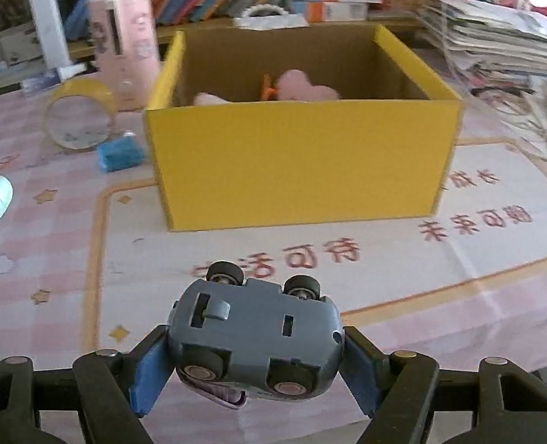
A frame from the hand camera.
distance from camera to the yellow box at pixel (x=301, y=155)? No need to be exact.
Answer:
Roughly 12 in.
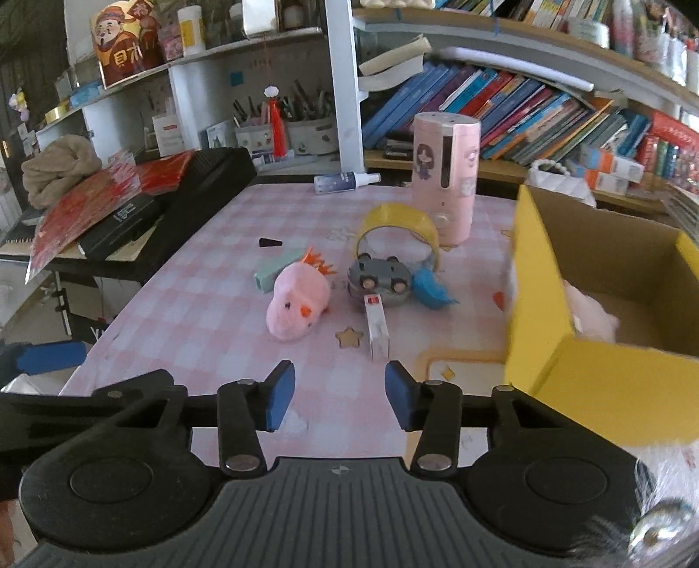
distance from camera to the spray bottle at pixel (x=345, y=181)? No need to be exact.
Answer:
Roughly 22 in.
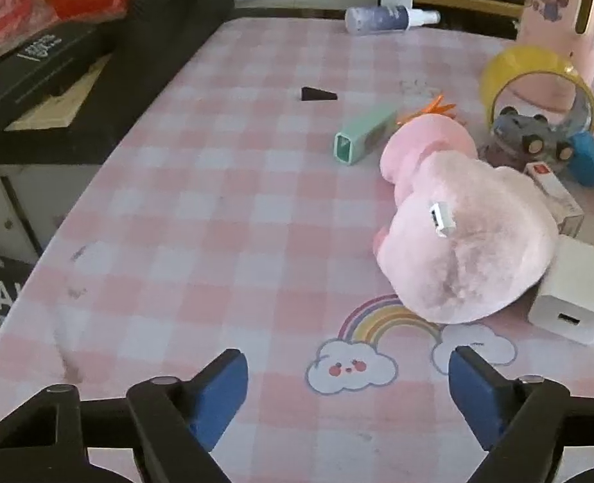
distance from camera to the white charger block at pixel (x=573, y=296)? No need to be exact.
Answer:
Roughly 8 in.
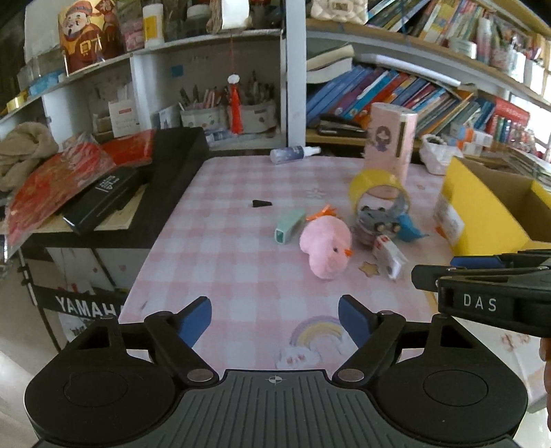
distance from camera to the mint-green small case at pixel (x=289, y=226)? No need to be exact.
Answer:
Roughly 14 in.
